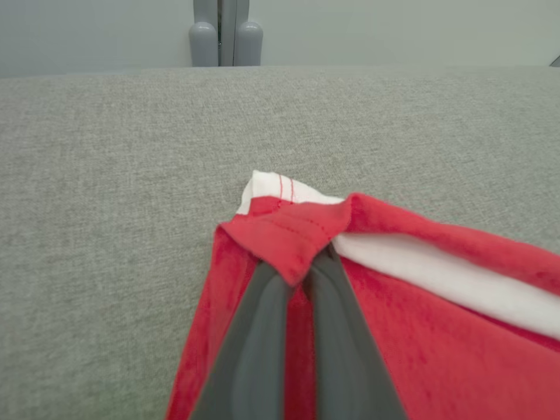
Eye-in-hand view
which of the spot at pixel (471, 91) and the grey post at (227, 35) does the camera see from farther away
Reply in plain English.
The grey post at (227, 35) is farther.
Please determine how far apart the spot at pixel (149, 191) and the grey post at (227, 35) are. (Unit: centimeters) Roughly is fine. Reply in plain English.
Just about 39 centimeters.
Let me know the depth of the spot at pixel (103, 222). (Unit: centimeters) Roughly is fine. Reply in plain English.
About 11 centimeters from the camera.
Checking: how far is the spot at pixel (132, 123) from my camera right now? (Unit: centimeters) Roughly is fine. Reply in plain English.
It's roughly 14 centimeters from the lens.
